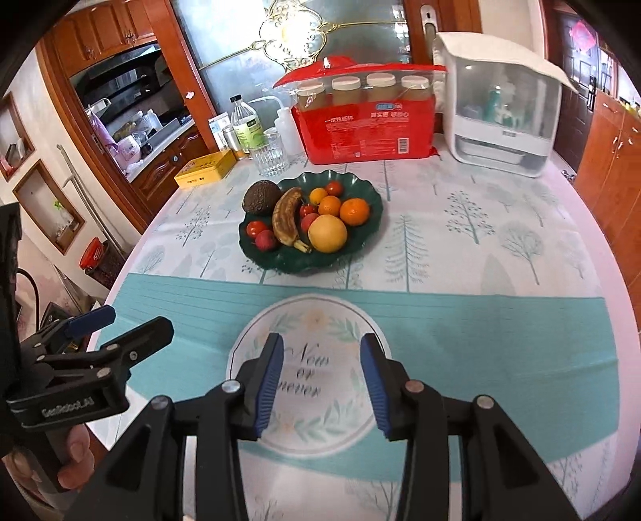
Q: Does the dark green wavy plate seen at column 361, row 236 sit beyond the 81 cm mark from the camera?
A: no
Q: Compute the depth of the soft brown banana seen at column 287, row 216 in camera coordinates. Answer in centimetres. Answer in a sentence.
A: Looking through the camera, the soft brown banana seen at column 287, row 216 is about 37.5 cm away.
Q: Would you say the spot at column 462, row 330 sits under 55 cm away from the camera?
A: yes
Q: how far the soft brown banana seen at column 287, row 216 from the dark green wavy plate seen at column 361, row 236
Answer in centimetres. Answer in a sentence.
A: The dark green wavy plate seen at column 361, row 236 lies at a distance from the soft brown banana seen at column 287, row 216 of about 12.1 cm.
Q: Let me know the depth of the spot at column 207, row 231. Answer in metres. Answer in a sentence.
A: From the viewpoint of this photo, the spot at column 207, row 231 is 0.466 m away.
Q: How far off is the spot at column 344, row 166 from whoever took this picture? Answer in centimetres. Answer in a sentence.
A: The range from the camera to the spot at column 344, row 166 is 49.7 cm.
